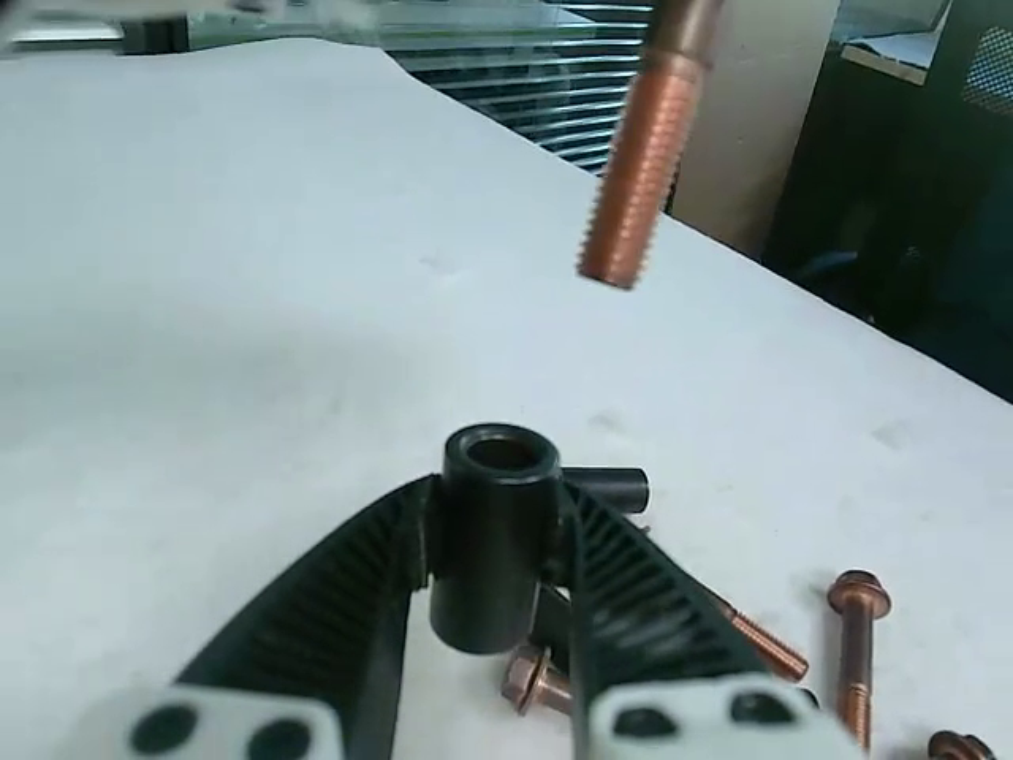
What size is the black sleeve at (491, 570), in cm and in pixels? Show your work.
True size ~ 3.9 cm
Endpoints: (479, 654), (513, 426)
Size in pixels = sqrt((513 - 479)**2 + (654 - 426)**2) = 231 px
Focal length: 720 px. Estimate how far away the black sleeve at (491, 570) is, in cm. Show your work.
Distance = focal length * true size / size in pixels = 720 * 3.9 / 231 = 12.2 cm
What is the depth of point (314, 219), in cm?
42.5
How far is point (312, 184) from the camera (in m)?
0.461
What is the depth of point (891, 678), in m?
0.241
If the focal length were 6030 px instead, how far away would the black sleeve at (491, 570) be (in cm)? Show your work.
Distance = focal length * true size / size in pixels = 6030 * 3.9 / 231 = 101.8 cm
